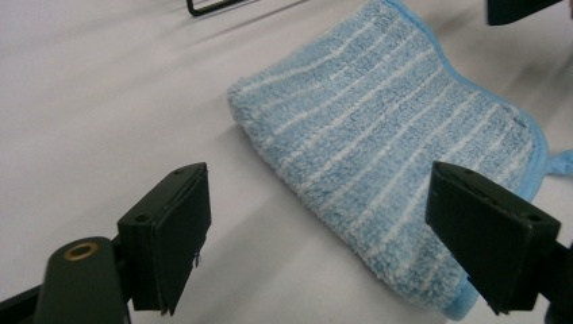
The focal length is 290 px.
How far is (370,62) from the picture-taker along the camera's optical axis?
0.588ft

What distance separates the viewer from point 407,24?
0.193 metres

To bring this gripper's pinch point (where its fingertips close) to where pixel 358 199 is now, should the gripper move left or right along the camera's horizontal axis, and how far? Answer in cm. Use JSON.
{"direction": "right", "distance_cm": 2.4}

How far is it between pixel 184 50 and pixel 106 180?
0.101 metres

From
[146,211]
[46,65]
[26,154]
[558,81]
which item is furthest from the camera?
[558,81]

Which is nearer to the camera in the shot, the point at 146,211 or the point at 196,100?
the point at 146,211

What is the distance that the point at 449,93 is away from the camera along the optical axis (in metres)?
0.181

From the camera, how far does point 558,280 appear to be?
6.2 centimetres

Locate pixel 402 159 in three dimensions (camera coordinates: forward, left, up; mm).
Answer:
(153, -61, 1)

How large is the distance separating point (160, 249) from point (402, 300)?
0.372ft

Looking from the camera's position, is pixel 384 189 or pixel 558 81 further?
pixel 558 81

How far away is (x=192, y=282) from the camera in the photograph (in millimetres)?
122

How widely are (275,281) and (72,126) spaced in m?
0.131

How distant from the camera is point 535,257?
0.209 ft

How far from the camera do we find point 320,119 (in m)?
0.155

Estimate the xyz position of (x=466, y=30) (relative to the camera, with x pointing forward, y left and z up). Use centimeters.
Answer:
(26.4, -16.5, 12.0)

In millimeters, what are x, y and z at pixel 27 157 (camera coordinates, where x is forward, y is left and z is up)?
(139, 124, 2)

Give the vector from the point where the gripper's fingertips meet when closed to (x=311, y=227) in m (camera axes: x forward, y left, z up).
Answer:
(0.031, -0.002, -0.026)

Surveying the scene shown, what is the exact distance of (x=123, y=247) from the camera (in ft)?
0.209

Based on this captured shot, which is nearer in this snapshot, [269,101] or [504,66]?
[269,101]

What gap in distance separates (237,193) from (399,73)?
122 millimetres

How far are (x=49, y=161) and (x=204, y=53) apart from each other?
109mm

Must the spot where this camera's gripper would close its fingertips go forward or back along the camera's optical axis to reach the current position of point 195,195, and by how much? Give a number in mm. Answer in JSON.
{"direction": "back", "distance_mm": 30}

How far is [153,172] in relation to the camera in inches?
5.72

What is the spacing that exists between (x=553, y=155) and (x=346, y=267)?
16.9cm

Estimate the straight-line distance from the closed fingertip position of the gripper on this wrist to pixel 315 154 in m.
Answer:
0.034

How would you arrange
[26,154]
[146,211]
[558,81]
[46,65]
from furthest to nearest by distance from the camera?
[558,81]
[46,65]
[26,154]
[146,211]
